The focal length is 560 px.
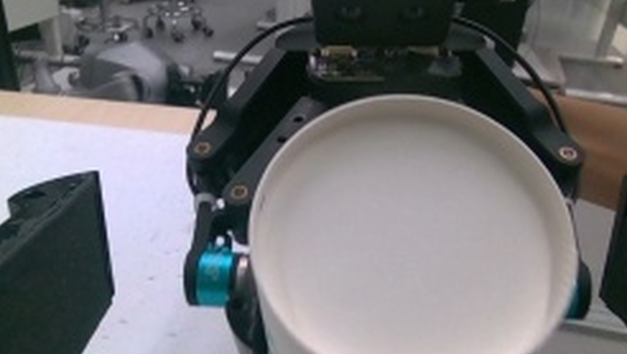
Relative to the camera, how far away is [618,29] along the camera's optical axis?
336.5 cm

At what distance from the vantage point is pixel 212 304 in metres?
0.145

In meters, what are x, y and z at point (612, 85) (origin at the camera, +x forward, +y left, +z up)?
(2.820, -1.514, 0.463)

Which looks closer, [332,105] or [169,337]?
[332,105]

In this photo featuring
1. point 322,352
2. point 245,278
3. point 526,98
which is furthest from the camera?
point 526,98

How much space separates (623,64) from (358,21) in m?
3.538

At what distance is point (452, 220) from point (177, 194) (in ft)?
1.295

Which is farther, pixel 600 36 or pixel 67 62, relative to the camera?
pixel 600 36

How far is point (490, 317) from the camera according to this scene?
0.288 ft

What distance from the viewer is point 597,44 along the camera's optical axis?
3.220 meters

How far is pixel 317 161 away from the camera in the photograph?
0.102m

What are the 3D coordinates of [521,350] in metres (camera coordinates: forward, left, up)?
(0.085, -0.032, -0.027)

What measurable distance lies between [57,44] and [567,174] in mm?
2725

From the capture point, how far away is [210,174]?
165 millimetres

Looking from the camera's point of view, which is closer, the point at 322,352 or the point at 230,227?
the point at 322,352

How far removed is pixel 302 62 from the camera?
7.17 inches

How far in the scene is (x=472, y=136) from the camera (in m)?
0.104

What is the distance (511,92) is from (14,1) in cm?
249.1

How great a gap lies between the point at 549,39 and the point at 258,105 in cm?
367.6

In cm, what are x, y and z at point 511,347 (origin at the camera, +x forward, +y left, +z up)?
(8.5, -3.1, -2.7)

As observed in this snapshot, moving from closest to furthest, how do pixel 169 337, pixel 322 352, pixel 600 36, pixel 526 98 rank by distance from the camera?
pixel 322 352, pixel 526 98, pixel 169 337, pixel 600 36

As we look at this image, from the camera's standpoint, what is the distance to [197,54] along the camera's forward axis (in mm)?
2906

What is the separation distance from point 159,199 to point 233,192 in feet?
1.036
